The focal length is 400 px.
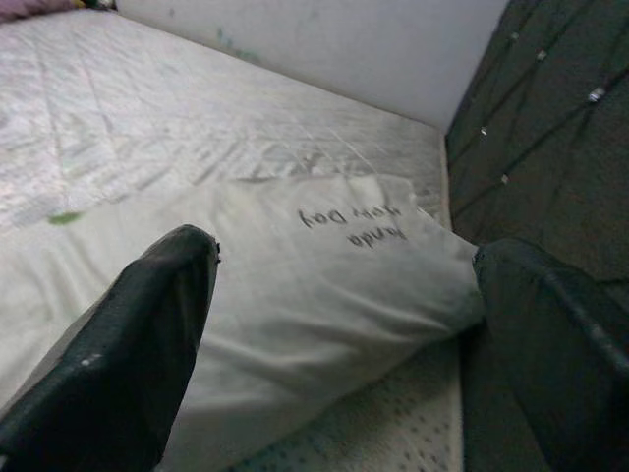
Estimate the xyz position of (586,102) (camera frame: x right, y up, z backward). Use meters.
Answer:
(0.332, 0.157, -0.493)

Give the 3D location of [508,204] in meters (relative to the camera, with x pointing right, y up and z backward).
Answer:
(0.295, 0.041, -0.611)

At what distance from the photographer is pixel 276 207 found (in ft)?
1.556

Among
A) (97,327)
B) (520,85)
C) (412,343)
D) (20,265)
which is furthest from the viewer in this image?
(520,85)

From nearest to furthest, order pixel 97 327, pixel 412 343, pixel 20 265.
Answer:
pixel 97 327 → pixel 20 265 → pixel 412 343

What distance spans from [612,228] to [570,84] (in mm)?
292

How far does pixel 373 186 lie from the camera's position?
0.588 meters

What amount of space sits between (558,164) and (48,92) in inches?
39.41

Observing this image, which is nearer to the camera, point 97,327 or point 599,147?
point 97,327

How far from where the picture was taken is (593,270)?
1.201 feet

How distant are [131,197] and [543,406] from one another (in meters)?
0.715

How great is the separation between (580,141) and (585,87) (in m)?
0.091

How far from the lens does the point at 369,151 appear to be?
1.077 m

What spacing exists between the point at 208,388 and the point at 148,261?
0.275 m

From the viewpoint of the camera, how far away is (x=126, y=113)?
0.904 m

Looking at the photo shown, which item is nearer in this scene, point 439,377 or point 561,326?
point 561,326

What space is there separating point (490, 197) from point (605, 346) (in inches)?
27.27

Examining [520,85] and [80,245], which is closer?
[80,245]

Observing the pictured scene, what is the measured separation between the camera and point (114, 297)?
2.56 inches

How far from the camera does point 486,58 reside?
3.711 feet

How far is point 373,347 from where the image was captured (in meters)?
0.422

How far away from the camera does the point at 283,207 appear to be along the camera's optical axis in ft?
1.565

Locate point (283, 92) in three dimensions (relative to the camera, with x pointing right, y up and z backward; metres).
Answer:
(-0.100, 0.433, -1.259)
